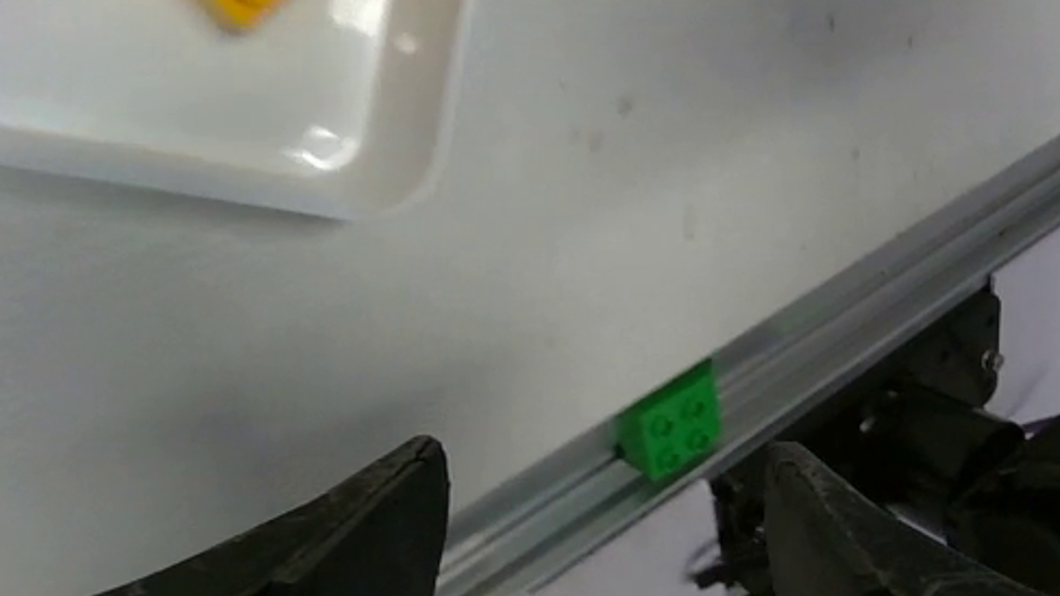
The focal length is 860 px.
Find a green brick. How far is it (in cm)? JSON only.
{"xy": [667, 431], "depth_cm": 33.8}
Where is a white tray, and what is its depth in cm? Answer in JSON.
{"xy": [92, 66], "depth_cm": 18.4}
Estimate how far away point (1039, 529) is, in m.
0.320
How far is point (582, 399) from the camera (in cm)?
30.9
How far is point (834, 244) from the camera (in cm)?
36.8
